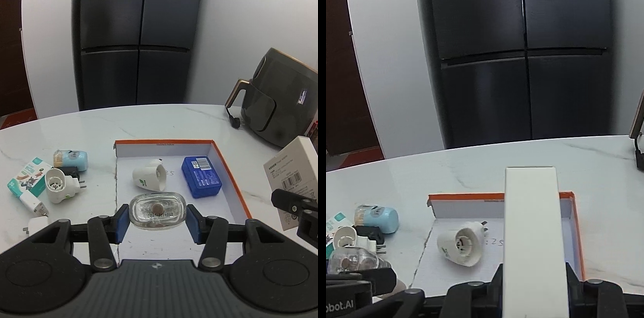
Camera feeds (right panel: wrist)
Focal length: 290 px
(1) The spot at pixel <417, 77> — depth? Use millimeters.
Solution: 1323 millimeters
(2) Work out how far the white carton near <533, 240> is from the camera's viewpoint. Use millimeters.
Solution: 104 millimeters
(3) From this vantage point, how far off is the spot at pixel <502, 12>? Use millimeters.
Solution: 1205 millimeters
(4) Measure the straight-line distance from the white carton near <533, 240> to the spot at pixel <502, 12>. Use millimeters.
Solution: 1305 millimeters
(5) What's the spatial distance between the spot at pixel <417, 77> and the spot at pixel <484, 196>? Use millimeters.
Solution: 1040 millimeters
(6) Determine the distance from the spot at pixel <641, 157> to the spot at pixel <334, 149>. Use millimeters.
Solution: 2684 millimeters
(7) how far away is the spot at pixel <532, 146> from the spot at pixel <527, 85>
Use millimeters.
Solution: 788 millimeters
